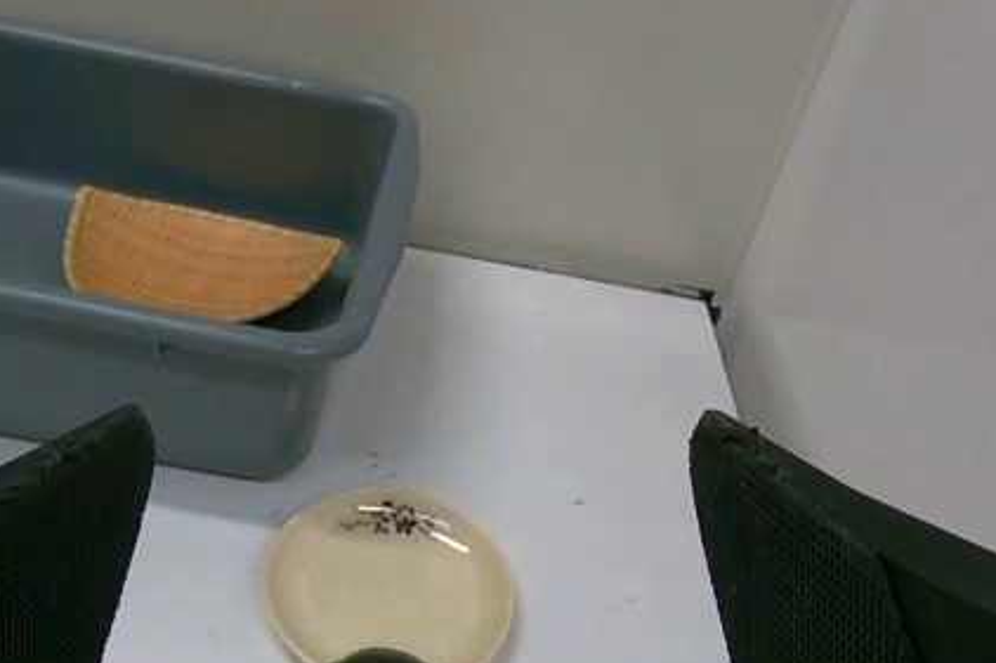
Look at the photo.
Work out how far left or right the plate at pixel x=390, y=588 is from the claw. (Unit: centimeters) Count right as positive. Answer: -3.5
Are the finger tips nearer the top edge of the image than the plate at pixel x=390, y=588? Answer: yes
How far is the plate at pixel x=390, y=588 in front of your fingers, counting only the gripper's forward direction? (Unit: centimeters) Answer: 15.2
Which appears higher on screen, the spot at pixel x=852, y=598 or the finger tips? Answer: the finger tips
